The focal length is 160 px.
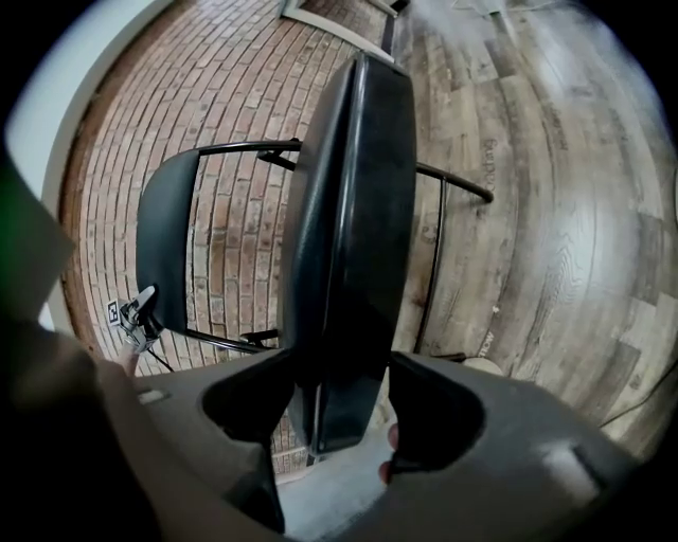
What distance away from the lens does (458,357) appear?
33.9 centimetres

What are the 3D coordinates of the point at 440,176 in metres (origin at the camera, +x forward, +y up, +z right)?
(0.290, 0.210, 0.215)

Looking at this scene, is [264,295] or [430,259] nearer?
[430,259]

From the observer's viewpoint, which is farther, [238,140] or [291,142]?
[238,140]

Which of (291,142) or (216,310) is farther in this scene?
(216,310)

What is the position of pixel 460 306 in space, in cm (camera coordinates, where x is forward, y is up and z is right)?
(36.8, -9.3, 31.6)

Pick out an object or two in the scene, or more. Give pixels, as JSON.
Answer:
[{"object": "folding chair", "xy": [351, 211]}]

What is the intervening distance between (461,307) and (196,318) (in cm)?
89.0

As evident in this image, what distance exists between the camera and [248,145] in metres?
0.265

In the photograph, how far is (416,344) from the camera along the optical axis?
378mm

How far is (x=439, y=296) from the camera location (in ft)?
1.391

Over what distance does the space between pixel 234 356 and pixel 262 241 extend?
51.8cm

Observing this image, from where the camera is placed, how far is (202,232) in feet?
1.456

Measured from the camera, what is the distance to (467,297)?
1.159ft

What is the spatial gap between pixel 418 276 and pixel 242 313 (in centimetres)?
67.4

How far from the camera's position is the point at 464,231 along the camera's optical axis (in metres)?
0.368

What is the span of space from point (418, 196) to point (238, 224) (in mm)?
640

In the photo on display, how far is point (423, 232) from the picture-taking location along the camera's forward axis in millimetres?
483
